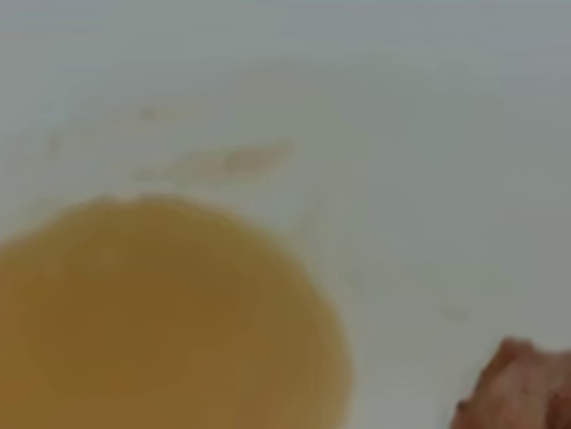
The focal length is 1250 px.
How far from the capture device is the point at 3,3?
27.25 inches

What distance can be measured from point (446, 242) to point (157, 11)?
226 mm

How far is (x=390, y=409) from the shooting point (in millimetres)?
482

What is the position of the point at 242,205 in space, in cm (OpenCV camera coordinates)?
(-2.0, -0.4, 56.9)

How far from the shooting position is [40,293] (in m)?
0.542

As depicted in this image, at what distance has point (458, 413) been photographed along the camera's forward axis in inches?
18.22

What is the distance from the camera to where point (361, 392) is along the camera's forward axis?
0.492 m

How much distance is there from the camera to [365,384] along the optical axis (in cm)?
49.5

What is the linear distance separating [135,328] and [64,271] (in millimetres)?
49

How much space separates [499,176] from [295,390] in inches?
5.34

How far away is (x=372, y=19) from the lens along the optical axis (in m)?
0.636

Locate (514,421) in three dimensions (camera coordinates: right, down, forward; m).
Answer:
(0.082, 0.074, 0.455)

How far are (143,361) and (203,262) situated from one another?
0.180 feet

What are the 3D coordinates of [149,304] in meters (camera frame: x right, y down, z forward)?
(-0.058, 0.038, 0.530)

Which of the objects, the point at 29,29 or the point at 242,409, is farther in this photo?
the point at 29,29

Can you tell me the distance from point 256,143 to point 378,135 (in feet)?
0.191

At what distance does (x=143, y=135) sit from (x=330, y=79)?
3.76 inches

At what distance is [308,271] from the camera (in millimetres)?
536

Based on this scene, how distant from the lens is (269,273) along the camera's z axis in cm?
53.6
